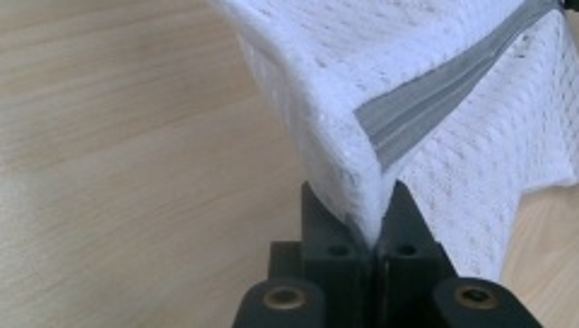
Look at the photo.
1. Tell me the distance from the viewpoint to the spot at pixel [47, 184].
About 119 millimeters.
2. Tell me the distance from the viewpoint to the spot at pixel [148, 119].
About 140 millimeters.
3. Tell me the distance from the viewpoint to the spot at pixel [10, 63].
About 123 millimeters.
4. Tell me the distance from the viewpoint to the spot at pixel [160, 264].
About 129 millimeters.
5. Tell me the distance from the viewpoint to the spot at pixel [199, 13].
About 163 millimeters.
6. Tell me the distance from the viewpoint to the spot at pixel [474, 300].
About 70 millimeters.
